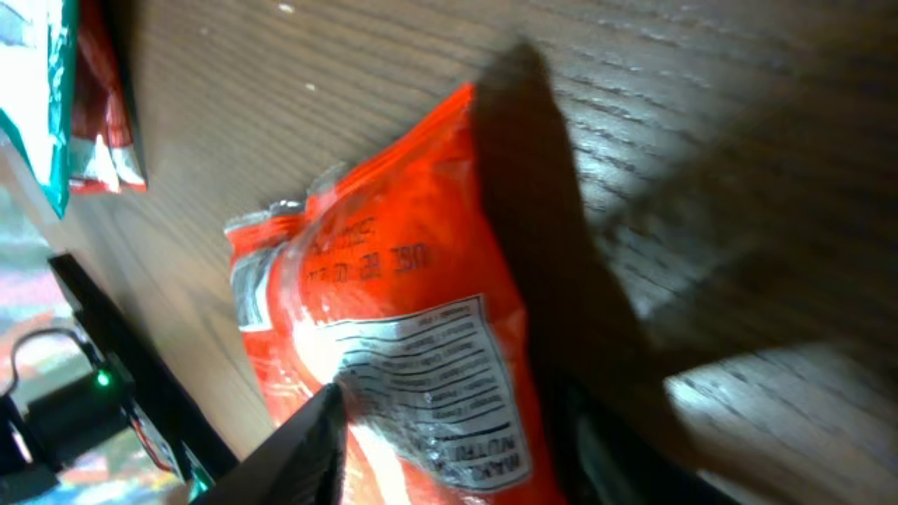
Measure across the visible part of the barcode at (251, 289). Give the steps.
Real size: about 2.1 cm
Edges: (248, 329), (255, 251)
Size in pixels = sqrt((255 - 248)^2 + (329 - 251)^2) = 78 px
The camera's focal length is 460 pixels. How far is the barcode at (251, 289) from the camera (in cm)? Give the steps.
Distance from the camera = focal length * real size / size in pixels = 460 * 2.1 / 78 = 12.4 cm
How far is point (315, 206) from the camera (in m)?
0.115
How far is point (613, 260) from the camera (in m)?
0.074
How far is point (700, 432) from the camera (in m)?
0.076
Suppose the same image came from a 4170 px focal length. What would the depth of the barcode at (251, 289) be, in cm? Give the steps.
Distance from the camera = focal length * real size / size in pixels = 4170 * 2.1 / 78 = 112.3 cm
